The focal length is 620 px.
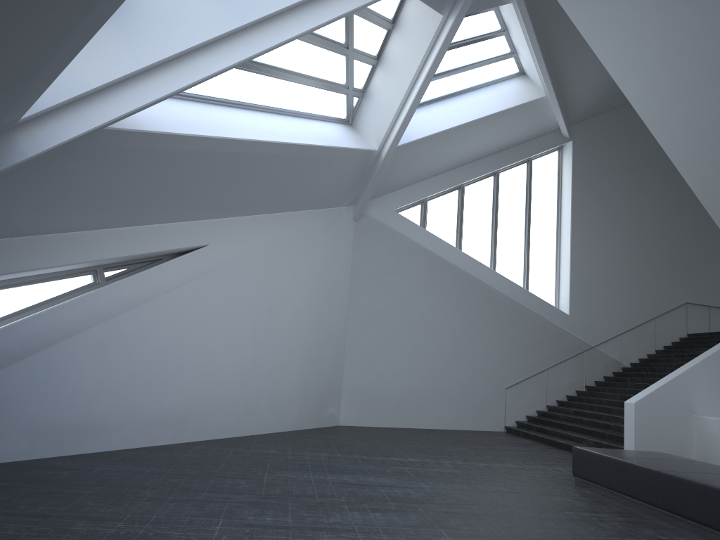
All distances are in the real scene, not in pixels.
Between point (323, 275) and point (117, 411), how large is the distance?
23.0 feet

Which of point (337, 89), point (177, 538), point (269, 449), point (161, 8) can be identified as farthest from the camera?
point (337, 89)

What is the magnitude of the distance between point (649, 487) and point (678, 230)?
17.1 m

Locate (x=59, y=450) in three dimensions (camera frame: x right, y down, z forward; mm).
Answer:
(-4228, 2537, 8771)

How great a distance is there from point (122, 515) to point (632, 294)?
19100mm

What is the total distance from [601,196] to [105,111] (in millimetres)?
17528

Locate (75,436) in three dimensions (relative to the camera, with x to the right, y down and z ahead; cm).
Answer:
(-411, 242, 902)

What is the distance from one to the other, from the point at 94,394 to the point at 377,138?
30.1ft

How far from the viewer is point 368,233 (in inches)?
691

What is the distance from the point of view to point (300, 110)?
1376cm

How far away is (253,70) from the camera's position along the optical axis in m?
11.4

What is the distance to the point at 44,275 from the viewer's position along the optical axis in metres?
9.38

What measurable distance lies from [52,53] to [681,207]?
22541 mm

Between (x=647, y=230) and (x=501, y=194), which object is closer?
(x=501, y=194)

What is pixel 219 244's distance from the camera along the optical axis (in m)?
12.2

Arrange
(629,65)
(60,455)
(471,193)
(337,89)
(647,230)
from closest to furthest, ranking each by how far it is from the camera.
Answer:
(60,455) → (629,65) → (337,89) → (471,193) → (647,230)

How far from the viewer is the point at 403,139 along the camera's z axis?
16.3m

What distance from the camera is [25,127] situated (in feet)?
23.7

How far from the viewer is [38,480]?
23.3 ft

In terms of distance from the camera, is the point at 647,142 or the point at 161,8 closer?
the point at 161,8

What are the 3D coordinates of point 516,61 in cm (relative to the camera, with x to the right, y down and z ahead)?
(450, -599, 1792)

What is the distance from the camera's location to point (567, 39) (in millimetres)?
16354

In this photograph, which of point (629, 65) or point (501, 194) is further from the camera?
point (501, 194)
